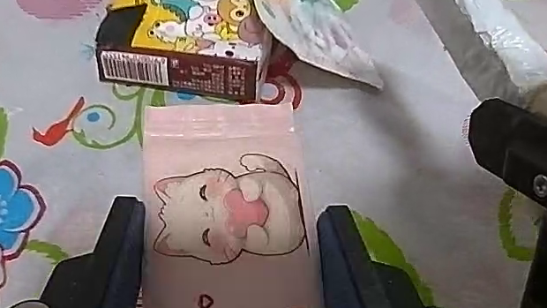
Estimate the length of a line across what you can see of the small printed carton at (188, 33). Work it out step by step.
Real size ≈ 7.5 cm
Edges: (101, 20), (265, 46)
Size in the image = sqrt((265 - 101)^2 + (46 - 20)^2) = 166 px
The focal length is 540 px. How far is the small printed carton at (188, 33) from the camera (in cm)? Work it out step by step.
Distance = focal length * real size / size in the image = 540 * 7.5 / 166 = 24.4 cm
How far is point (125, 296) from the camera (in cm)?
9.6
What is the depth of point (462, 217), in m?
0.193
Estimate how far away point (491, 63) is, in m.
0.134
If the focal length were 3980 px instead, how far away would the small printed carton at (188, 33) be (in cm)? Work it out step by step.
Distance = focal length * real size / size in the image = 3980 * 7.5 / 166 = 179.8 cm
